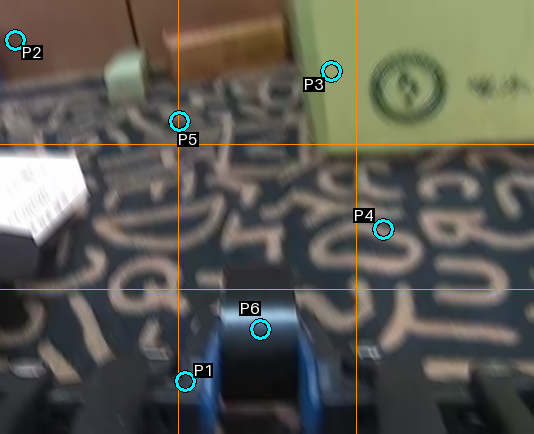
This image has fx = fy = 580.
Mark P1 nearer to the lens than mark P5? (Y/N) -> Y
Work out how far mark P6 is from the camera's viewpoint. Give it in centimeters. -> Approximately 11.9 cm
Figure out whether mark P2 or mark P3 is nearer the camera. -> Mark P3
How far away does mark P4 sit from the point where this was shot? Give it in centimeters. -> Approximately 22.5 cm
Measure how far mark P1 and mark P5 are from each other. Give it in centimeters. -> Approximately 25.1 cm
